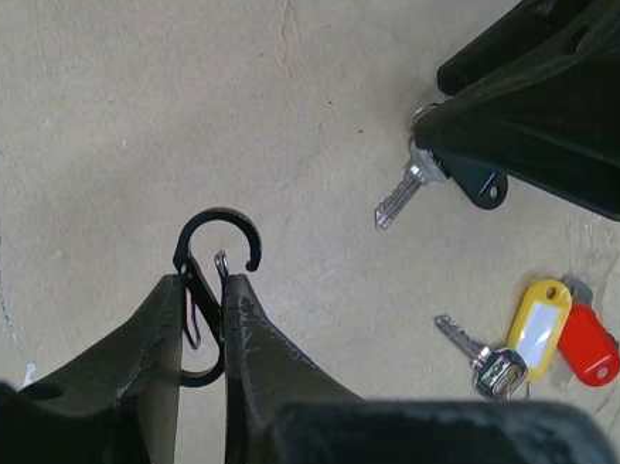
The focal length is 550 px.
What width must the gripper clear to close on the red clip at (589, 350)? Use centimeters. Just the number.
2.2

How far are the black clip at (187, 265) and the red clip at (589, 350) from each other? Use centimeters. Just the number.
21.8

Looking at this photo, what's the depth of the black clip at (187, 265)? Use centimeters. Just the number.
14.7

